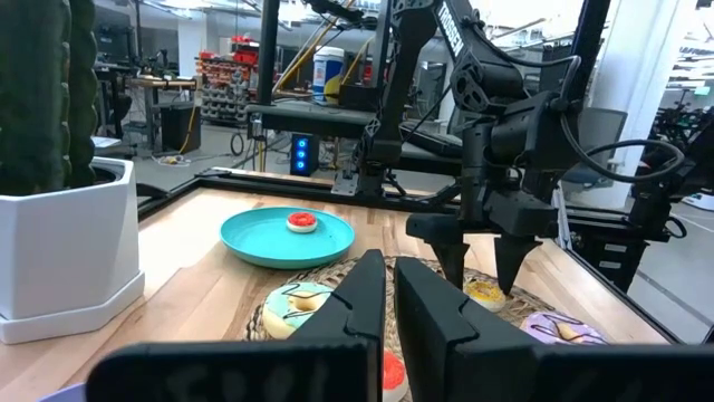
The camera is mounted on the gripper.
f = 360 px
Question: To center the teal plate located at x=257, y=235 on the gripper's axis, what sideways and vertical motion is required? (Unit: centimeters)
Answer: left: 14; down: 14

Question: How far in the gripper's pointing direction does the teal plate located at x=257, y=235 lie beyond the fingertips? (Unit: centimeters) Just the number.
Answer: 33

